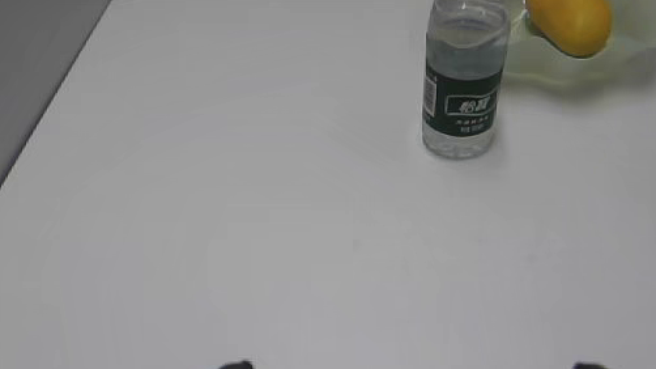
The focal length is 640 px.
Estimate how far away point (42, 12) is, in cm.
55.6
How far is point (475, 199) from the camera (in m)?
0.48
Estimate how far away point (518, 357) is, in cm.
39.4
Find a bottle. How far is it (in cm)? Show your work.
Position in the image: (468, 25)
Edge pixels: (427, 50), (505, 54)
Span in the image = √((505 - 427)² + (54 - 50)²) = 78 px
Real span ≈ 5.6 cm
Depth = focal length × real span / span in the image = 640 × 5.6 / 78 = 45.9 cm
